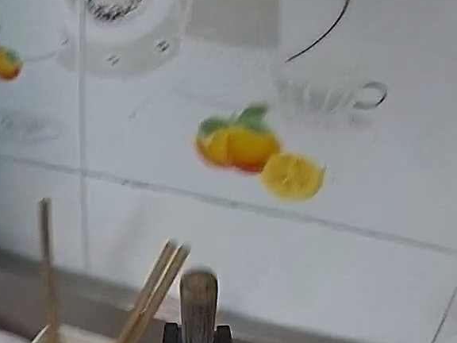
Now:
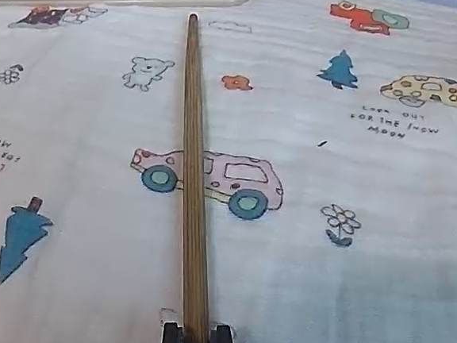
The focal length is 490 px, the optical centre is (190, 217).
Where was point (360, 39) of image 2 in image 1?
out of view
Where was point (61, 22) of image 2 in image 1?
out of view
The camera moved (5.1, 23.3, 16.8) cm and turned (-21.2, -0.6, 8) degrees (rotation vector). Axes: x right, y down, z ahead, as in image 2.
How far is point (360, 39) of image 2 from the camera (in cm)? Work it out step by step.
Same point in image 1: out of view, so can't triangulate
Depth by eye ≈ 22.7 cm
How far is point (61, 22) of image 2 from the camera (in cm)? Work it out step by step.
Same point in image 1: out of view, so can't triangulate
Depth by eye ≈ 24.8 cm
